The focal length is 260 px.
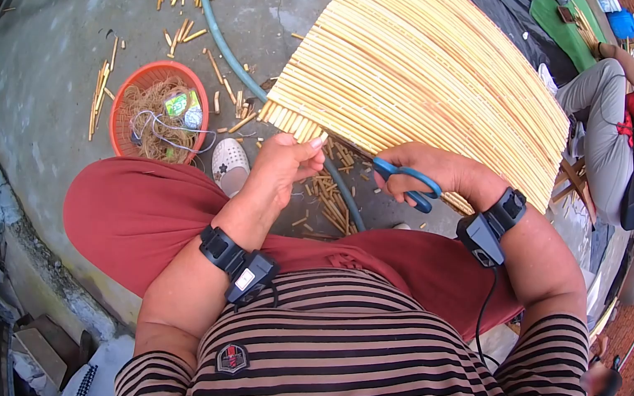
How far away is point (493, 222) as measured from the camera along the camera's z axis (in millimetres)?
238

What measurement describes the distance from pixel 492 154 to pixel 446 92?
5.51 inches

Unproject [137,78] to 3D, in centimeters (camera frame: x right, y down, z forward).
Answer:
(-45.3, -30.1, 47.7)

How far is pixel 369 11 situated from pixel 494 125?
0.283 metres

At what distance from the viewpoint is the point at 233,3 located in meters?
0.520

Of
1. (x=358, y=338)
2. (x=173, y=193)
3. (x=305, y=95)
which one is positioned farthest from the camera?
(x=305, y=95)

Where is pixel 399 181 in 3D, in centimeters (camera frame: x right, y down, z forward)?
(9.5, -1.8, 28.3)

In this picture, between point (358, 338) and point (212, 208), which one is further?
point (212, 208)

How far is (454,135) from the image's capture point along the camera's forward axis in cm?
35.1

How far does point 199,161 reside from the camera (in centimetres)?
51.6

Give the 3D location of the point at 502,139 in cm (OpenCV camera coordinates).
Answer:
(33.6, -10.3, 36.4)

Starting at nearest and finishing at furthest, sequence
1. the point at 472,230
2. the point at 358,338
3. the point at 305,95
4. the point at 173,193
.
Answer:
the point at 358,338 → the point at 472,230 → the point at 173,193 → the point at 305,95

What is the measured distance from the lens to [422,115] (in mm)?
339

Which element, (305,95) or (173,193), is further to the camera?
(305,95)

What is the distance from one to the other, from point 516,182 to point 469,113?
6.98 inches

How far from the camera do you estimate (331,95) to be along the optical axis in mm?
321

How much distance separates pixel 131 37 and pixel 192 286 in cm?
73.6

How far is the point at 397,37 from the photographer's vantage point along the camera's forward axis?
31.1 cm

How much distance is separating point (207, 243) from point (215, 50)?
21.00 inches

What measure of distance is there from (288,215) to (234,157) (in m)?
0.204

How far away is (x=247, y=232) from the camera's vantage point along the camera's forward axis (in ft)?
0.925

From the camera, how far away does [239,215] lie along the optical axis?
0.273m
